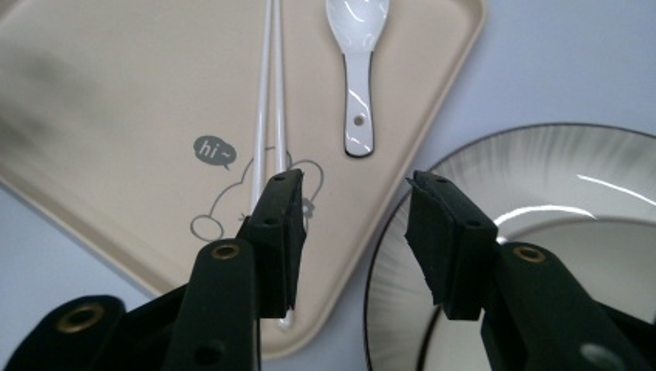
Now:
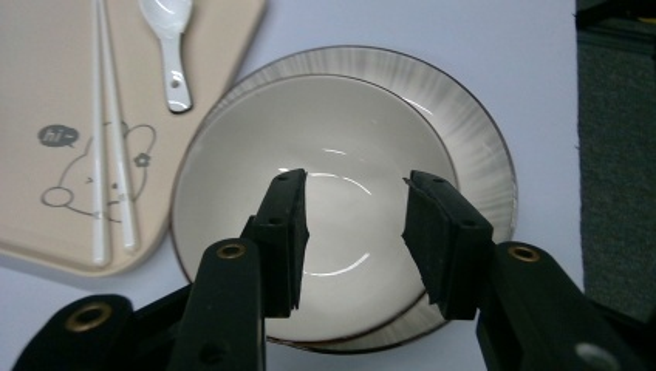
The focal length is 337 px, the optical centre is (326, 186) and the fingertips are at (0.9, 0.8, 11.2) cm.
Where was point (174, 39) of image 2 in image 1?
[361, 57]
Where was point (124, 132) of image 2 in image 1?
[288, 165]
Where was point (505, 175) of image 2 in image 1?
out of view
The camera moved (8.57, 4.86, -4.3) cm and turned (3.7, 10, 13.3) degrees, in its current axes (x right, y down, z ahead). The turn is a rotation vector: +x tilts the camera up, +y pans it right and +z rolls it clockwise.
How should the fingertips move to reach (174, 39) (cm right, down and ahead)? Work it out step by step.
Same point in image 1: (361, 57)
Lens distortion: small
Corrected for the turn = (361, 57) rotated by (-3.7, -10, -13.3) degrees = (275, 83)
Shift in x = 275 - 174 = 101 px
Pixels from centre = 275 - 326 = -51 px
Depth = (focal length × move right - pixels from centre × move ahead) / shift = (337 × 8.57 - (-51) × (-4.3)) / 101 = (2888.09 - 219.3) / 101 = 2668.79 / 101 = 26.4 cm
Right of the camera ≈ -12.1 cm
Down from the camera ≈ -11.7 cm
From the fingertips = (right, down, depth) - fingertips = (-12.1, -11.7, 26.4) - (0.9, 0.8, 11.2) = (-13.0, -12.5, 15.2) cm
Would the fingertips close on that exact spot? no
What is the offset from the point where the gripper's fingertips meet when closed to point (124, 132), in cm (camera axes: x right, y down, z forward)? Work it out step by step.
Same point in image 1: (288, 165)
Lens distortion: small
Corrected for the turn = (288, 165) rotated by (-3.7, -10, -13.3) degrees = (226, 203)
Shift in x = 226 - 124 = 102 px
Pixels from centre = 226 - 326 = -100 px
Depth = (focal length × move right - pixels from centre × move ahead) / shift = (337 × 8.57 - (-100) × (-4.3)) / 102 = (2888.09 - 430) / 102 = 2458.09 / 102 = 24.1 cm
Right of the camera ≈ -14.6 cm
Down from the camera ≈ -3.9 cm
From the fingertips = (right, down, depth) - fingertips = (-14.6, -3.9, 24.1) - (0.9, 0.8, 11.2) = (-15.5, -4.7, 12.9) cm
Would the fingertips close on that exact spot? no
